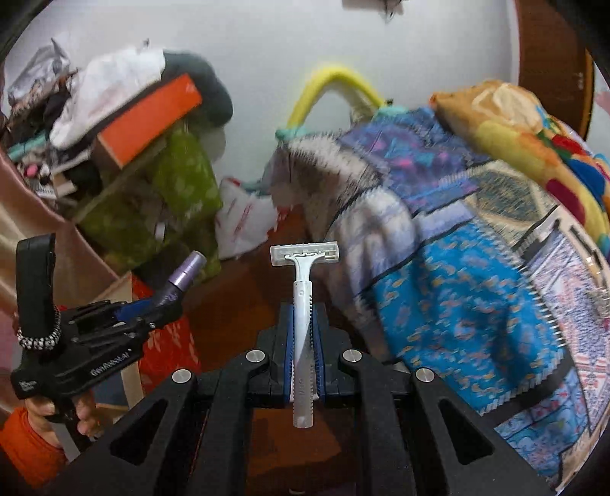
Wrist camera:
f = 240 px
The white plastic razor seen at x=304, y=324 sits 5 inches from the camera.
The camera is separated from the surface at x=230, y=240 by 36 inches.
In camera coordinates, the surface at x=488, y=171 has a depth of 13 inches.
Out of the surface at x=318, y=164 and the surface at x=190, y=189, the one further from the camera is the surface at x=190, y=189.
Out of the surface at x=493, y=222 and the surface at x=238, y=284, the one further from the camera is the surface at x=238, y=284.
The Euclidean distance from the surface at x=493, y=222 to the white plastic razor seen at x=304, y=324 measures 13 inches.
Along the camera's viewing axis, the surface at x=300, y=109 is 37 inches out.
